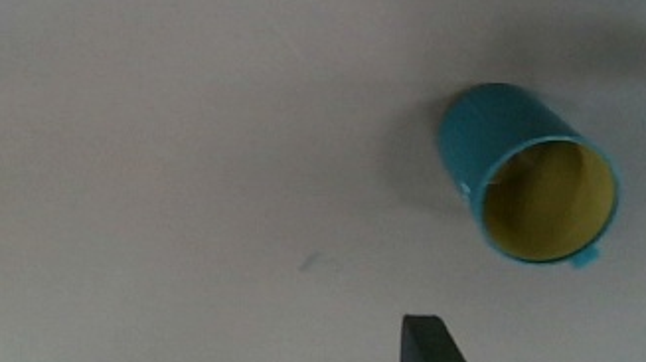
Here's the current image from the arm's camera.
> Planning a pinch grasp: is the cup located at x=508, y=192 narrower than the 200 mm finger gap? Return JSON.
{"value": true}
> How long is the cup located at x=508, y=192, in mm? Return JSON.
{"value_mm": 116}
